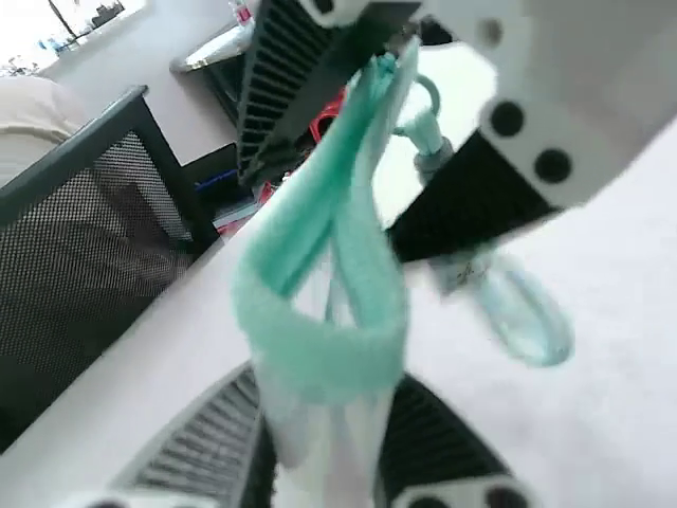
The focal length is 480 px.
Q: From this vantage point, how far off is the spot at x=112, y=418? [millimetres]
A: About 417 mm.
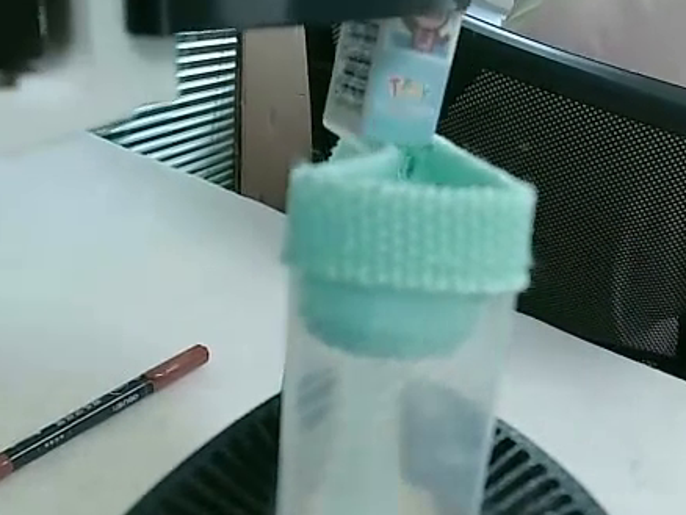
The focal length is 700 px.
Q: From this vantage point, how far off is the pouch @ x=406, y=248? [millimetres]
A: About 75 mm.
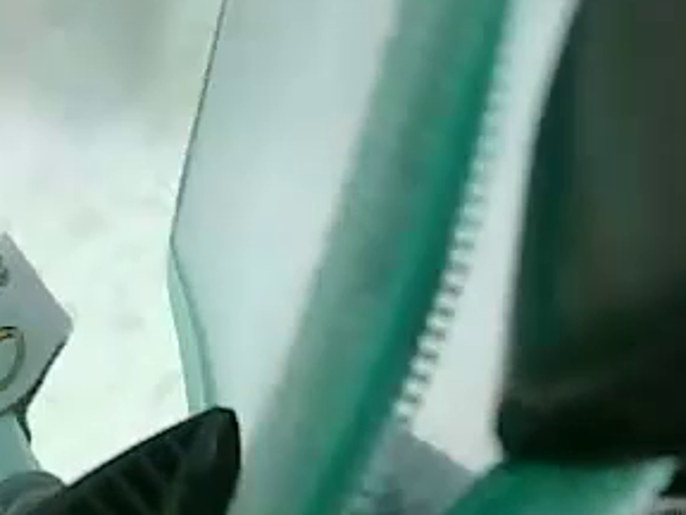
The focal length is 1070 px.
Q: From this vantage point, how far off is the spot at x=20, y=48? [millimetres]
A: About 249 mm.
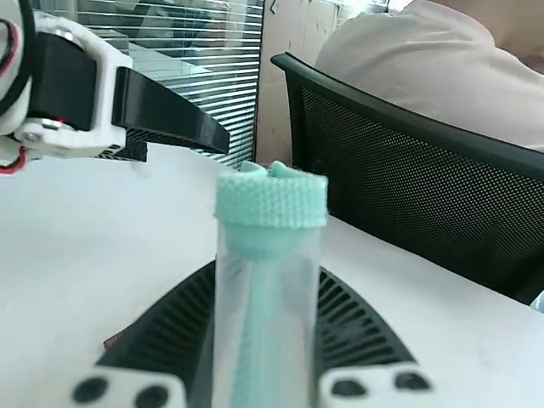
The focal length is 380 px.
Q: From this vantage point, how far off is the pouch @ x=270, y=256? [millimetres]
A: About 87 mm.
